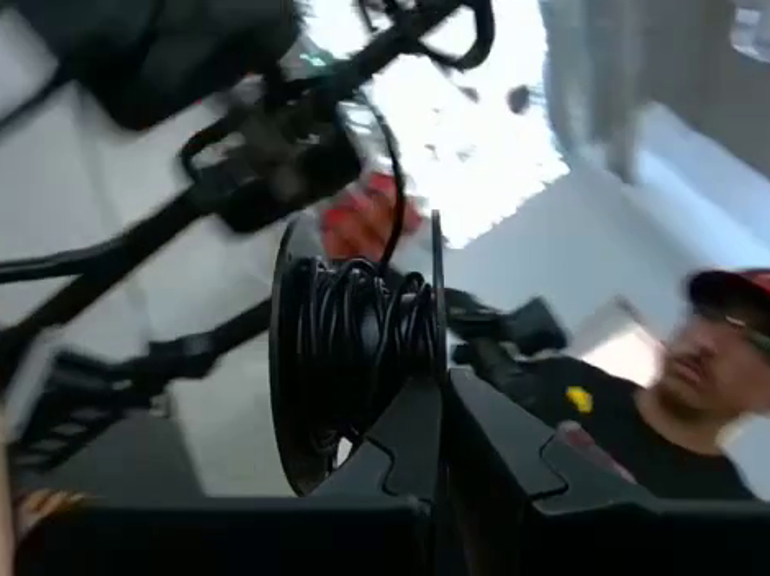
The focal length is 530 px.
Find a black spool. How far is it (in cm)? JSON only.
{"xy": [357, 329], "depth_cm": 11.5}
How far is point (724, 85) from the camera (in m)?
3.055
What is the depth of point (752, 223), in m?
3.188
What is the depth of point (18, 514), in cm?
60.3
